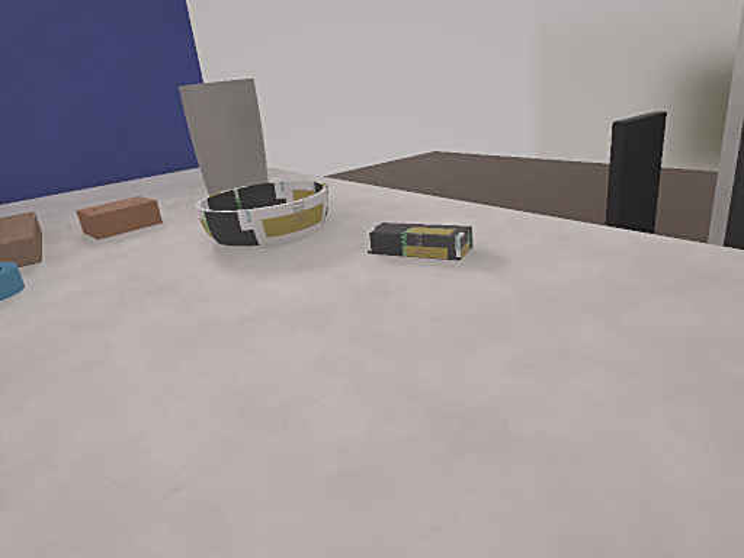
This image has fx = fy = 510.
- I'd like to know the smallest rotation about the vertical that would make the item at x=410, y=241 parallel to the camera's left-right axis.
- About 28 deg
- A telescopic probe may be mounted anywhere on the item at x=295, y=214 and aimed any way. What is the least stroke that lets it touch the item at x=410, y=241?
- About 7 centimetres
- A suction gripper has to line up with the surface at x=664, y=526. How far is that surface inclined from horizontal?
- About 0 deg
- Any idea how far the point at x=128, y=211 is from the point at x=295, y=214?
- About 23 centimetres
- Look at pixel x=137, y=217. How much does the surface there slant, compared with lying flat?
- About 90 deg
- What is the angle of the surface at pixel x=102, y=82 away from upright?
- About 0 deg
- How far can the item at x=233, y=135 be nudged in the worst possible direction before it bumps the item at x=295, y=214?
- About 12 centimetres
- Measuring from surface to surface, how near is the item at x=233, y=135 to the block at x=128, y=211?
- About 9 centimetres
